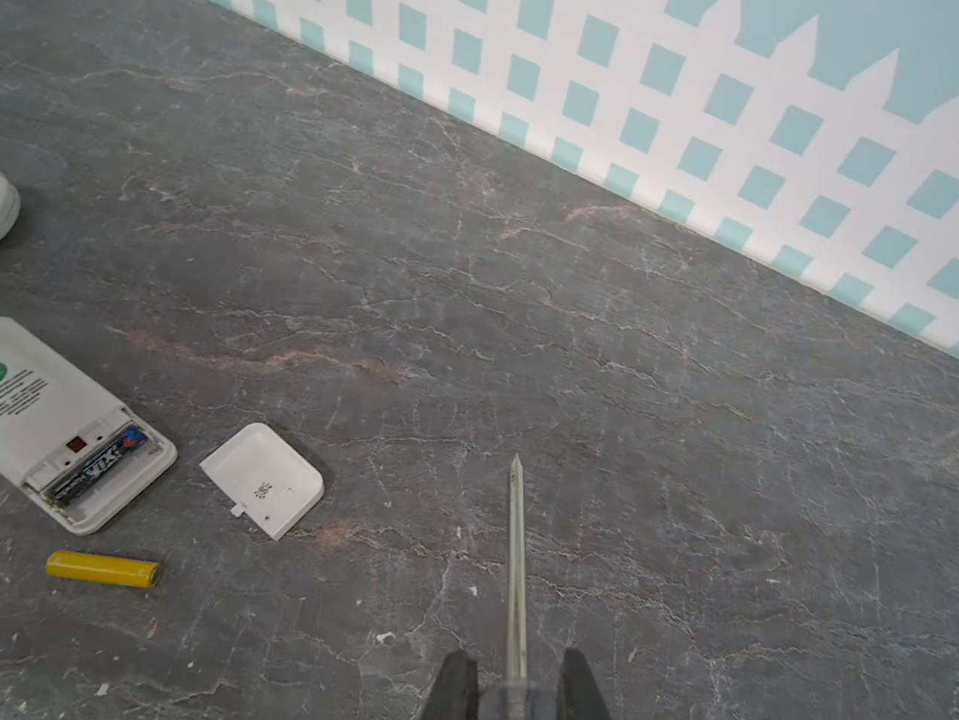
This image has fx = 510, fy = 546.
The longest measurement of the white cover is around six centimetres.
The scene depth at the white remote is twenty-five centimetres.
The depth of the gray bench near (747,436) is thirty-five centimetres.
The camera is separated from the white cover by twenty-seven centimetres.
